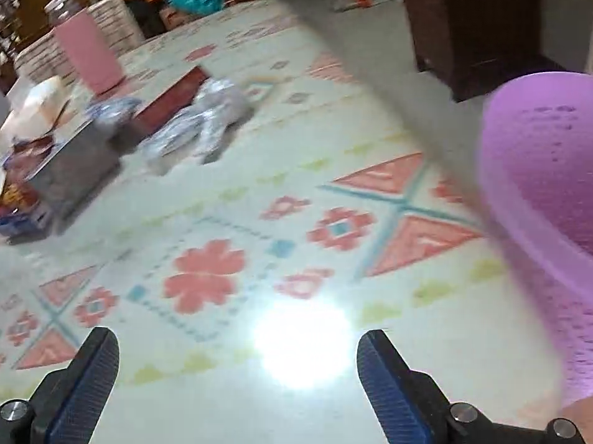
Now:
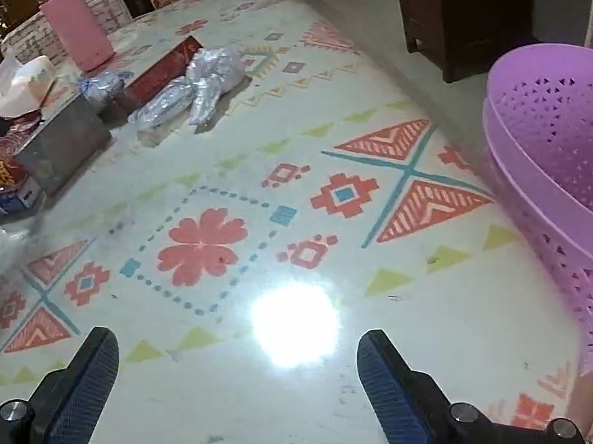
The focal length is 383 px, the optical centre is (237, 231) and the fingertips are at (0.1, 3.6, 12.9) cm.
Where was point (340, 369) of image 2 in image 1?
[327, 394]
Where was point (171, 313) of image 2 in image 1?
[174, 338]
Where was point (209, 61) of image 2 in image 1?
[215, 91]
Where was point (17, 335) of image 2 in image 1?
[28, 353]
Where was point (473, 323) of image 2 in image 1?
[457, 354]
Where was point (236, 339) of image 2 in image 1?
[233, 364]
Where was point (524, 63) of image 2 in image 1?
[524, 93]
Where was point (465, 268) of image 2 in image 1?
[451, 302]
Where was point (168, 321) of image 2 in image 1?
[171, 345]
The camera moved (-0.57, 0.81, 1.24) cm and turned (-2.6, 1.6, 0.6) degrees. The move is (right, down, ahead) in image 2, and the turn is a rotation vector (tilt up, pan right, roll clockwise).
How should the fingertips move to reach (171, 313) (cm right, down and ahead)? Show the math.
Match in image 1: (174, 338)
Lens distortion: small
Corrected for the turn = (174, 338) rotated by (2.6, -1.6, -0.6) degrees = (165, 321)
Disparity in y = 321 − 313 = 8 px, too small to triangulate
Depth ≈ 19.6 cm
Right of the camera ≈ -3.5 cm
Down from the camera ≈ 4.3 cm
From the fingertips = (right, down, depth) − fingertips = (-3.5, 4.3, 19.6) − (0.1, 3.6, 12.9) = (-3.6, 0.7, 6.7) cm
Between the fingers? no
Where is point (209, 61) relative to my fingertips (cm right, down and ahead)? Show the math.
Match in image 1: (215, 91)
Lens distortion: too large to triangulate
Depth ≈ 31.1 cm
Right of the camera ≈ -2.5 cm
Down from the camera ≈ -14.9 cm
From the fingertips = (right, down, depth) − fingertips = (-2.5, -14.9, 31.1) − (0.1, 3.6, 12.9) = (-2.6, -18.5, 18.2) cm
Between the fingers? no
